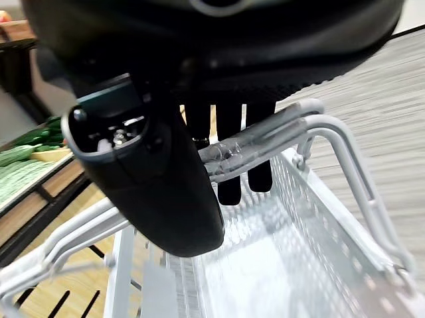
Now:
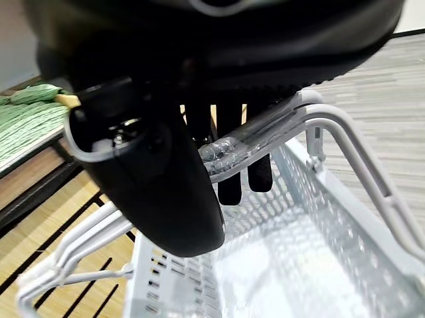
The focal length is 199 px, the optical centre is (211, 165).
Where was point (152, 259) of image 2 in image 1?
[133, 256]
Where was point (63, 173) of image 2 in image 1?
[47, 213]
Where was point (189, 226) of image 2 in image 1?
on the gripper
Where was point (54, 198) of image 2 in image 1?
[40, 236]
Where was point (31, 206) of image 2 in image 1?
[21, 245]
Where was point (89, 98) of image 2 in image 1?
on the gripper
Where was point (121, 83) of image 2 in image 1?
on the gripper
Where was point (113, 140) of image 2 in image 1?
on the gripper
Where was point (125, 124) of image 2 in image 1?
on the gripper
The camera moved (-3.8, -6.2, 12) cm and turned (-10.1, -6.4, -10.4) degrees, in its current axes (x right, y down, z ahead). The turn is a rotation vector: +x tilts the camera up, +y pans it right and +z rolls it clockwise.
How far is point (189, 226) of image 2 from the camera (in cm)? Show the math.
In image 1: it moves with the camera, so can't triangulate
Depth ≈ 6.2 cm
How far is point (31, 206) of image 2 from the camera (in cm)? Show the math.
In image 1: (21, 245)
Lens distortion: small
With the camera's turn undone = (21, 245) rotated by (10.1, 6.4, 10.4) degrees = (59, 173)
Parallax in y = 173 - 206 = -33 px
Pixels from centre = 173 - 165 = 8 px
Depth = (focal length · move down - pixels from centre · move ahead) / parallax = (199 · (-6.2) - 8 · 12) / (-33) = (-1233.8 - 96) / (-33) = -1329.8 / (-33) = 40.3 cm
